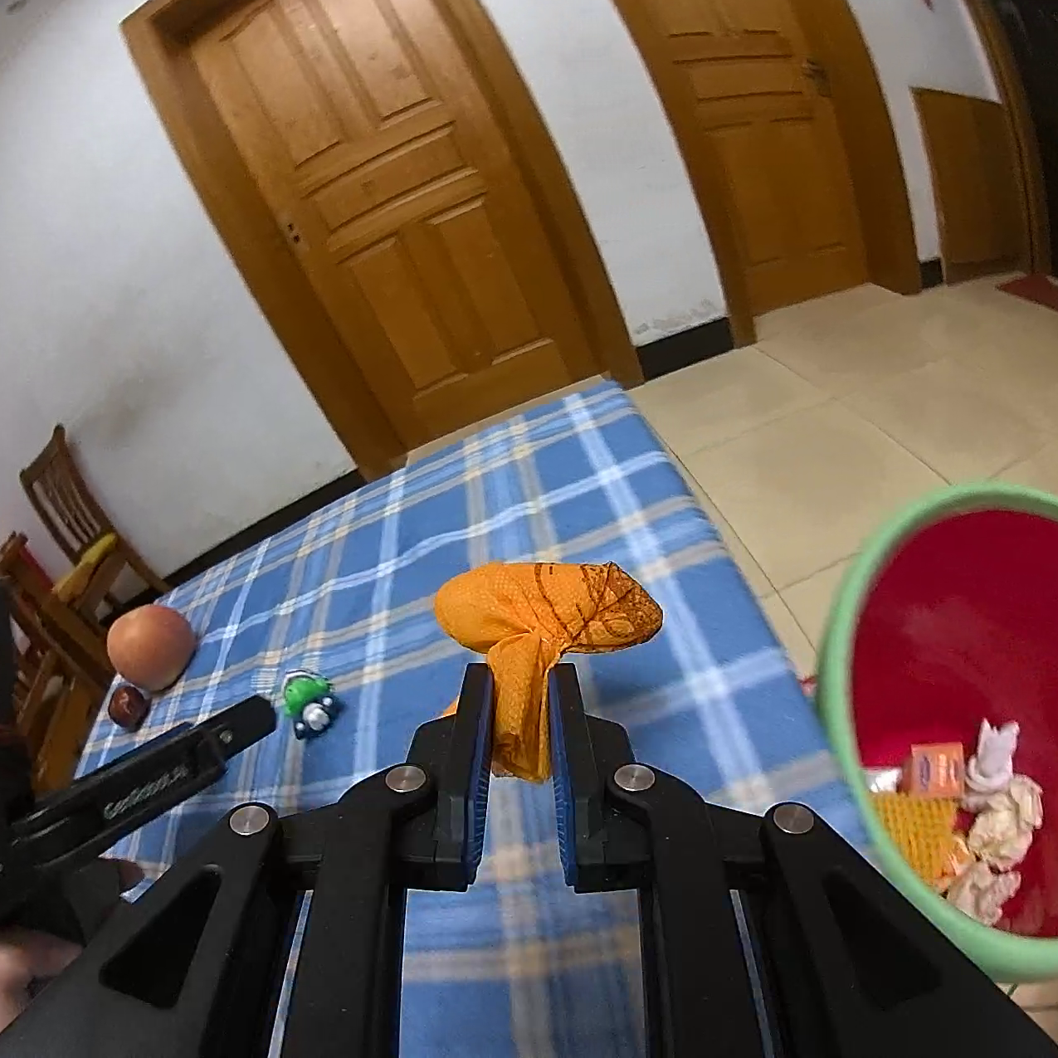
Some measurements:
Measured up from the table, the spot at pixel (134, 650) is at 46 mm.
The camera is 169 mm above the table.
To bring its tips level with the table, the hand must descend 65 mm.
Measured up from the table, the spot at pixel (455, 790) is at 102 mm.
